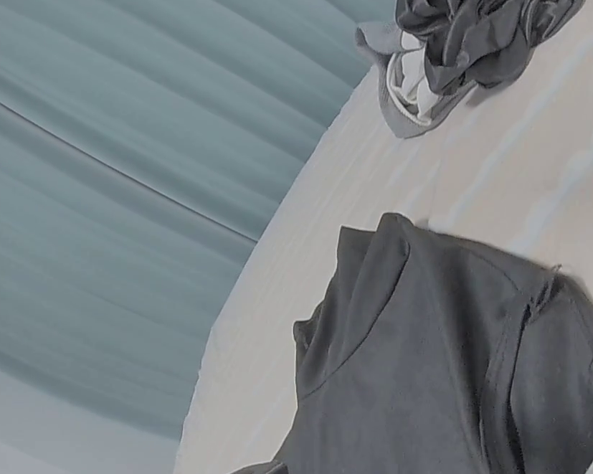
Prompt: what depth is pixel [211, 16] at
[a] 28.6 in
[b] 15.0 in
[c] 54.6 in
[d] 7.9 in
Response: c

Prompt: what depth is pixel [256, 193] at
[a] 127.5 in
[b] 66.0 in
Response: b

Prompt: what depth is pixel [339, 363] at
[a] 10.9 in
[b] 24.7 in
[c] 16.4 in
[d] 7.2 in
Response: a

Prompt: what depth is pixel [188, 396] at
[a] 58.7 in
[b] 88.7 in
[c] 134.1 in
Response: b

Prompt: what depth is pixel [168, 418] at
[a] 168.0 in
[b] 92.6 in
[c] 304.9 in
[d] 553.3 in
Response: b

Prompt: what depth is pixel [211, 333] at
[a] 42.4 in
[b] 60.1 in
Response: b

